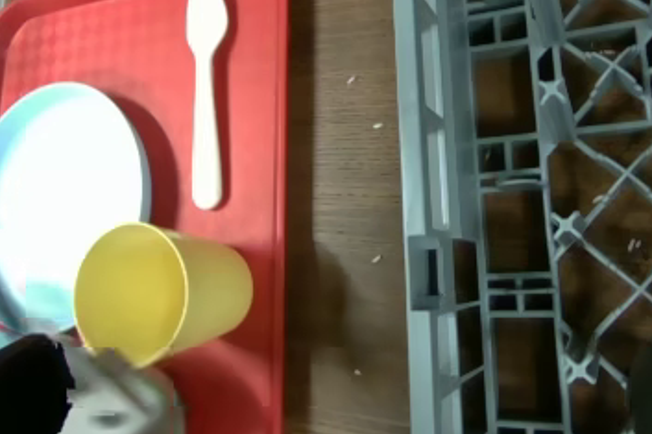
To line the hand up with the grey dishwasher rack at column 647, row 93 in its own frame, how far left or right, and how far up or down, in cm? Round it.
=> Go 15cm to the right and 3cm down.
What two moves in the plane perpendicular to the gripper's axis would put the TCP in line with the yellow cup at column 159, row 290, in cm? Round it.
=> It's 11cm to the left and 15cm down in the gripper's frame.
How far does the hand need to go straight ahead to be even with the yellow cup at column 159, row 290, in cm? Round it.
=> Around 21cm to go.
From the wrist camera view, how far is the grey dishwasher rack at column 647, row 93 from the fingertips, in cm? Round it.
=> Close to 25cm.
